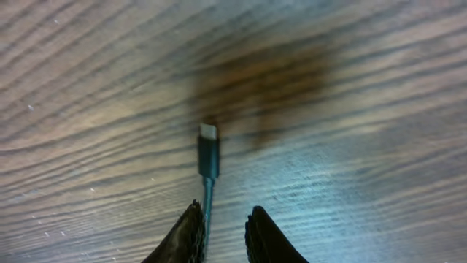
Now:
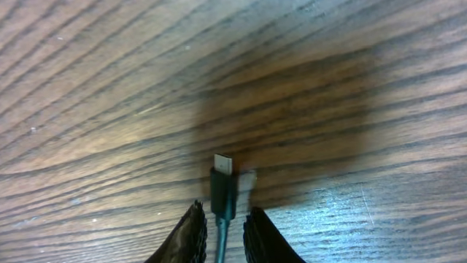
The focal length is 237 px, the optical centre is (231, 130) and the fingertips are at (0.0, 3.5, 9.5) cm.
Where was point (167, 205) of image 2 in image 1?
[160, 171]
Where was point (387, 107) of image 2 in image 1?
[336, 82]
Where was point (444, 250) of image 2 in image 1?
[380, 194]
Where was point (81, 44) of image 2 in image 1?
[77, 27]
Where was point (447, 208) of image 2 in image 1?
[383, 160]
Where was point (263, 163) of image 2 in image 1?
[242, 130]
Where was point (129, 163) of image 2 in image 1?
[125, 135]
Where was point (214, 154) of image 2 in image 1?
[200, 123]
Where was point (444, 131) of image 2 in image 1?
[379, 101]
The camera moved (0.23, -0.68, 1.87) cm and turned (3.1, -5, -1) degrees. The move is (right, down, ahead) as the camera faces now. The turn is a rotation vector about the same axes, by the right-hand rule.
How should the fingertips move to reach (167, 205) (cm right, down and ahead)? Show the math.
In image 1: (160, 171)
Lens distortion: small
Without the rotation = (160, 171) rotated by (-3.1, 5, 1) degrees = (181, 182)
Disparity in y = 182 - 205 = -23 px
Pixels from centre = 182 - 130 = 52 px
Depth = (focal length · move down - pixels from centre · move ahead) / disparity = (237 · (-0.68) - 52 · 1.87) / (-23) = (-161.16 - 97.24) / (-23) = -258.4 / (-23) = 11.2 cm
Right of the camera = (x - centre x) · depth / focal length = (167 - 231) · 11.2 / 237 = -3.0 cm
Down from the camera = (y - centre y) · depth / focal length = (205 - 130) · 11.2 / 237 = 3.5 cm
From the fingertips = (right, down, depth) - fingertips = (-3.0, 3.5, 11.2) - (0.0, 3.5, 9.5) = (-3.0, 0.0, 1.7) cm
Between the fingers? no
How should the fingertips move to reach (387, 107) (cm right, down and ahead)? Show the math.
In image 1: (336, 82)
Lens distortion: small
Without the rotation = (336, 82) rotated by (-3.1, 5, 1) degrees = (361, 95)
Disparity in x = 361 - 387 = -26 px
Pixels from centre = 361 - 231 = 130 px
Depth = (focal length · move right - pixels from centre · move ahead) / disparity = (237 · 0.23 - 130 · 1.87) / (-26) = (54.51 - 243.1) / (-26) = -188.59 / (-26) = 7.3 cm
Right of the camera = (x - centre x) · depth / focal length = (387 - 231) · 7.3 / 237 = 4.8 cm
Down from the camera = (y - centre y) · depth / focal length = (107 - 130) · 7.3 / 237 = -0.7 cm
From the fingertips = (right, down, depth) - fingertips = (4.8, -0.7, 7.3) - (0.0, 3.5, 9.5) = (4.8, -4.2, -2.2) cm
Between the fingers? no
